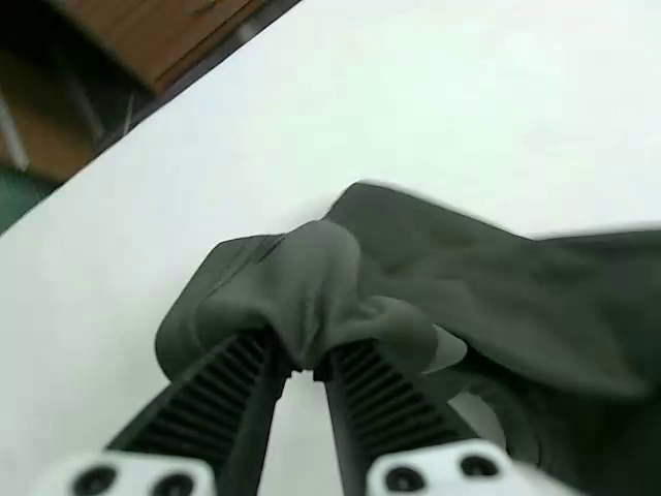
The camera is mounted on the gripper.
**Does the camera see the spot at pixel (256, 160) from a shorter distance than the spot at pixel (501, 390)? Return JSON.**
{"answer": false}

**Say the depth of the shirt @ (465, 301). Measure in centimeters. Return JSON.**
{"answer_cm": 25.6}

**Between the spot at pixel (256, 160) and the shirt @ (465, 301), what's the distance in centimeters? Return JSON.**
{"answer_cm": 18.3}

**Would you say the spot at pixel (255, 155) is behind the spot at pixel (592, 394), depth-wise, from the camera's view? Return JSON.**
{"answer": true}

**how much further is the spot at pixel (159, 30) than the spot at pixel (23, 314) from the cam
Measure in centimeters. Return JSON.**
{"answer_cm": 95.3}

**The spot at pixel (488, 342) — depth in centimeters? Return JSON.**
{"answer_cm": 24.3}

